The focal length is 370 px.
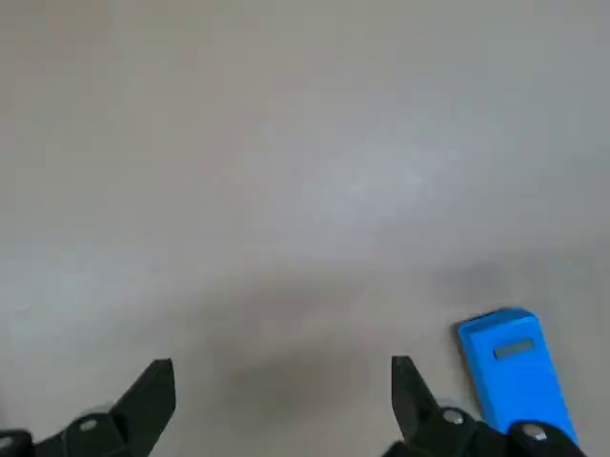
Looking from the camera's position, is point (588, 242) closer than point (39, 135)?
Yes

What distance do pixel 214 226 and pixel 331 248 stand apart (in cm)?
10.2

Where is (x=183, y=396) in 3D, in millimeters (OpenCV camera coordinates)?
(-106, 144, 318)

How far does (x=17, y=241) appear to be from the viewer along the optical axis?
0.33 m

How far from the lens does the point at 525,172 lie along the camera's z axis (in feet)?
1.00

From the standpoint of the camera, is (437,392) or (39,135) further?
(39,135)

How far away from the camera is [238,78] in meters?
0.32

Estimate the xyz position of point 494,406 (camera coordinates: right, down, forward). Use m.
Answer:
(0.140, 0.132, 0.273)

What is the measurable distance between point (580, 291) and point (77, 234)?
432mm

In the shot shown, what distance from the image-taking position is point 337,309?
31.2cm

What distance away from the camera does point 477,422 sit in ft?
0.33

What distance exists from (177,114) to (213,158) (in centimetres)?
5.0

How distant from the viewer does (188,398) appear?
31.7cm

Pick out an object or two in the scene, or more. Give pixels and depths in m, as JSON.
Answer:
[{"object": "eraser", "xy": [515, 366], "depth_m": 0.274}]

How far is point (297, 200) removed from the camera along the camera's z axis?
314 mm

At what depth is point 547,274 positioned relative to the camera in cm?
30.3

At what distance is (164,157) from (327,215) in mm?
151
